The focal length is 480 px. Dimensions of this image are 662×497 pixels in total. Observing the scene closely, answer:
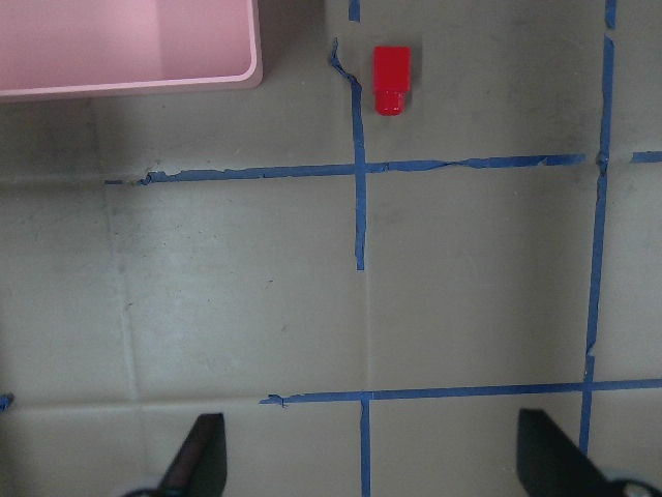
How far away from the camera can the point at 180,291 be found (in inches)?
19.41

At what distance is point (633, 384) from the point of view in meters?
0.51

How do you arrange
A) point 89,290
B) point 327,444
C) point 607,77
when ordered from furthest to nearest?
point 327,444 > point 89,290 > point 607,77

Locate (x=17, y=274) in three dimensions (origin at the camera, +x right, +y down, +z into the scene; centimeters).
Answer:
(-32.3, 2.7, 48.9)

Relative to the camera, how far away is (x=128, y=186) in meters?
0.47

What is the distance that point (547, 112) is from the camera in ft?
1.51

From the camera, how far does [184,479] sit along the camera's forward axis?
0.11 meters

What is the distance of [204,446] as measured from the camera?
0.12 meters

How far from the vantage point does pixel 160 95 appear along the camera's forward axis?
17.95 inches

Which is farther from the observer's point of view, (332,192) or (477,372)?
(477,372)

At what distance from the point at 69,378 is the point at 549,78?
0.57 m

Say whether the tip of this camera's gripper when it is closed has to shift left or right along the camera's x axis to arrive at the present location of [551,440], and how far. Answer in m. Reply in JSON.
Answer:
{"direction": "right", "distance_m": 0.045}

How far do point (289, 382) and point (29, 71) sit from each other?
395mm

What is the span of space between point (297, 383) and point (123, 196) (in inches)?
10.27

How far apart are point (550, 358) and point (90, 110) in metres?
0.53

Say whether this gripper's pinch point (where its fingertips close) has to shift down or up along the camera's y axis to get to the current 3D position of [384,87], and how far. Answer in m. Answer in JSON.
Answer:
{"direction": "up", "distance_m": 0.200}

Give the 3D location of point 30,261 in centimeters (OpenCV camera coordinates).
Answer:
(-30.7, 1.3, 48.6)

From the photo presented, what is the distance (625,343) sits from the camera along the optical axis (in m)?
0.51

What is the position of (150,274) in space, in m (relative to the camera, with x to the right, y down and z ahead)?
(-0.186, 0.027, 0.490)

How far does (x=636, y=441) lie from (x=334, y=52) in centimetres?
52.3

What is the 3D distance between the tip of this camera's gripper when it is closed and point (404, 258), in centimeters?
33.6

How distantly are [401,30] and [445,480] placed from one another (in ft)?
1.55

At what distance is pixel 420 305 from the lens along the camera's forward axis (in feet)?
1.63

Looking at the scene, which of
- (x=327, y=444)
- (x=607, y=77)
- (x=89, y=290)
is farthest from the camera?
(x=327, y=444)

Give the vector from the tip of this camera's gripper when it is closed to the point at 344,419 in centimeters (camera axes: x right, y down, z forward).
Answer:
(0.1, 12.8, 36.0)
